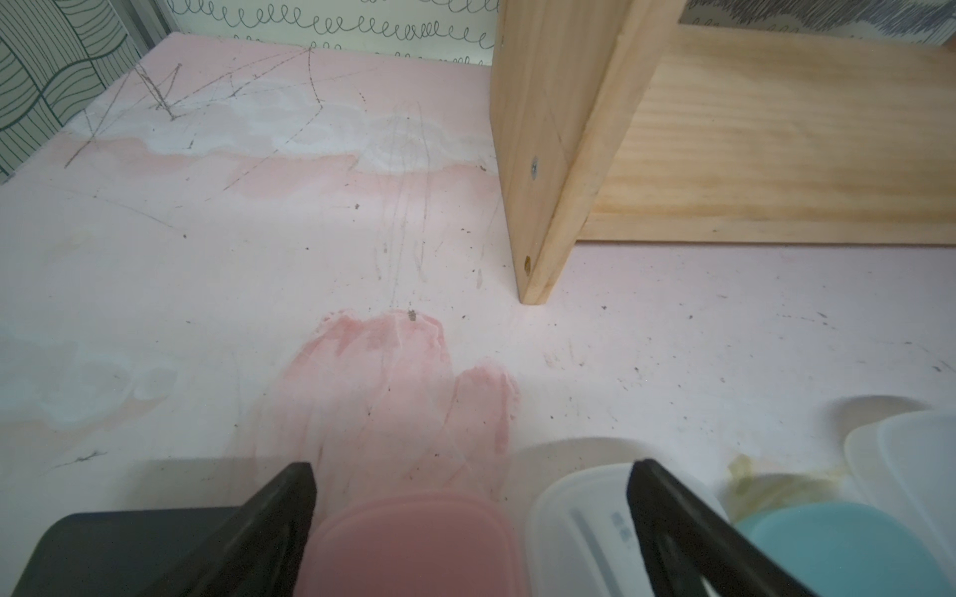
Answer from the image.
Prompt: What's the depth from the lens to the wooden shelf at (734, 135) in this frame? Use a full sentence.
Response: The wooden shelf at (734, 135) lies at roughly 17.8 cm from the camera.

